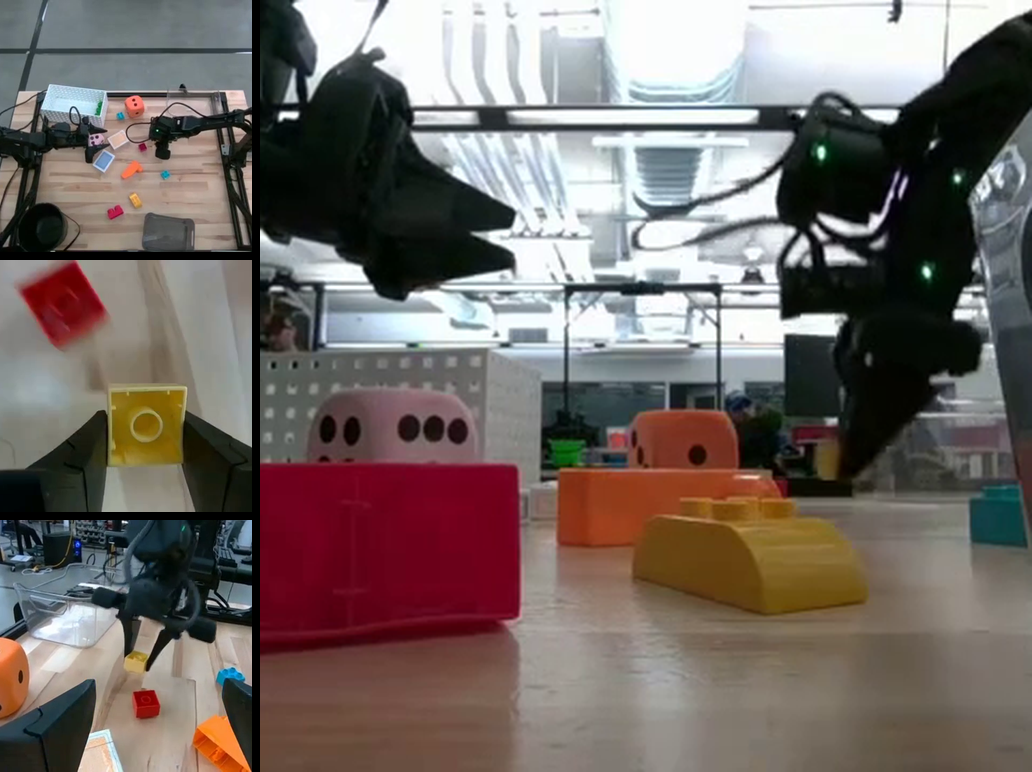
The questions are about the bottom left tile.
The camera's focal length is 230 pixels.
Would the gripper still be short of the small red brick near column 145, row 703 after advancing 10 inches in the direction it points? True or false?
Answer:
false
